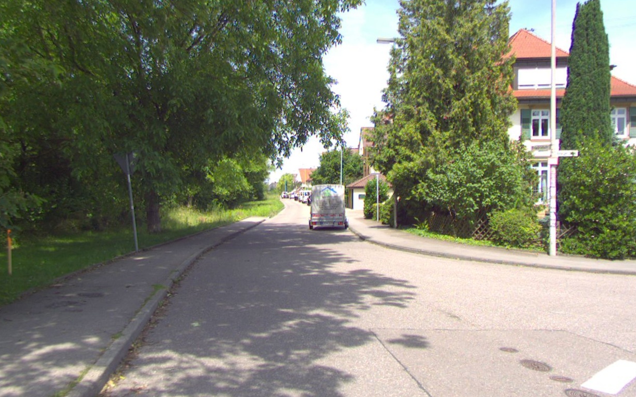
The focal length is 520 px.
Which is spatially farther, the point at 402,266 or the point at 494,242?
the point at 494,242

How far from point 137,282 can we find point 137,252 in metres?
5.18

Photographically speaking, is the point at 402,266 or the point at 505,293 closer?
the point at 505,293

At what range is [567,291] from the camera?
10.0 metres

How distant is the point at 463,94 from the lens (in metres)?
20.4

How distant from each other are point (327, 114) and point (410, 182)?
184 inches

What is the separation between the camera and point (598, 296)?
9.63 m

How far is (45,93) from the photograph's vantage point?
13.3 m

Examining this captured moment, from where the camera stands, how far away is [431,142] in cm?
1951

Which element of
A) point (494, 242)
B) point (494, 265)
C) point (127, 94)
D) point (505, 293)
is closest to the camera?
point (505, 293)

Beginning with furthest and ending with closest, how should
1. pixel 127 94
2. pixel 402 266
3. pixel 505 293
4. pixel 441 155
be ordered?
pixel 441 155
pixel 127 94
pixel 402 266
pixel 505 293

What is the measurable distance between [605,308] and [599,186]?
806 cm

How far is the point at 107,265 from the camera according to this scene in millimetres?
10748

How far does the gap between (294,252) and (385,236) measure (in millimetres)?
5024

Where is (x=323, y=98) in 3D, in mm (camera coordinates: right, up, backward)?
(130, 3085, -16776)

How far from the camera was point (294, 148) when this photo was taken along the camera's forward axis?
15342 mm

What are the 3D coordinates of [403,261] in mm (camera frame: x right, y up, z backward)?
(2098, -1542, -13335)

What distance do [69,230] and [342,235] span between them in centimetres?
1103

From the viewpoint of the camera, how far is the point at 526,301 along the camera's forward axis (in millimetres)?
8808

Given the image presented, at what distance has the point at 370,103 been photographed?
22734mm

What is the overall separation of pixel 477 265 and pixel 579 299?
13.5 feet

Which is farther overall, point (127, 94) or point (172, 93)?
point (127, 94)

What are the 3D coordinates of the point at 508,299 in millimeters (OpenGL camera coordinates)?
(3040, -1586, -8834)
